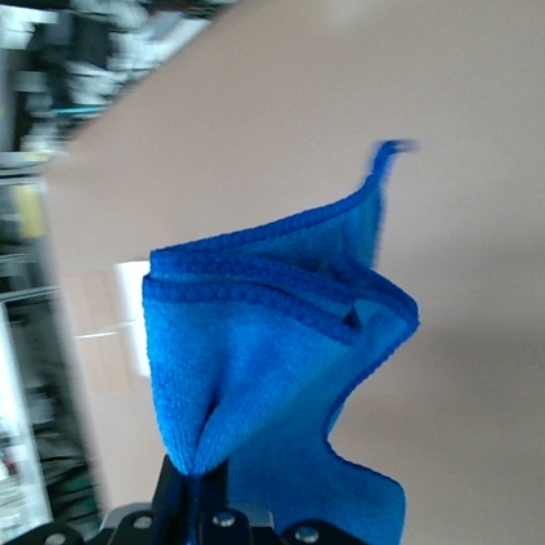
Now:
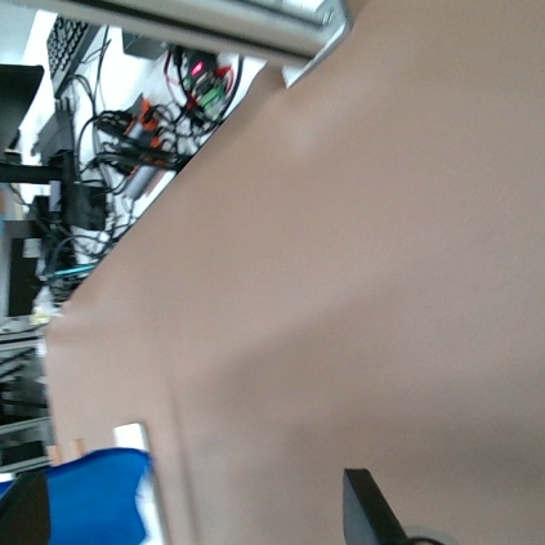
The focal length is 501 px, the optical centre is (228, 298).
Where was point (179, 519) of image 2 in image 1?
hidden
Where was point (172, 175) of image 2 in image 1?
[201, 24]
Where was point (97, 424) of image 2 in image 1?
[101, 260]
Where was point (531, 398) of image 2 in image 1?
[503, 255]
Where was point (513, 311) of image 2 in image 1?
[505, 189]
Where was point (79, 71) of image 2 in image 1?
out of view
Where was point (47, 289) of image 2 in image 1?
[51, 126]
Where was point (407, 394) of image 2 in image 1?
[407, 248]
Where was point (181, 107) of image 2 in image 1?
out of view
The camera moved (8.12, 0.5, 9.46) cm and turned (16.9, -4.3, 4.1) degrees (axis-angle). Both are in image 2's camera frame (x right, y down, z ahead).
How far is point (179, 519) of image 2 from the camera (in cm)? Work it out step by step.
Match in image 1: hidden, so can't triangulate
Depth ≈ 77.6 cm
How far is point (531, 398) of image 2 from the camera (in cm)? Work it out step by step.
Match in image 1: (503, 255)
Lens distortion: small
Corrected for the turn = (503, 255) rotated by (-16.9, 4.3, -4.1) degrees = (560, 383)
Disparity in x = 560 - 531 = 29 px
Pixels from centre = 560 - 228 = 332 px
Depth = (focal length * move right - pixels from centre * move ahead) / disparity = (501 * 8.12 - 332 * 9.46) / 29 = (4068.12 - 3140.72) / 29 = 927.4 / 29 = 32.0 cm
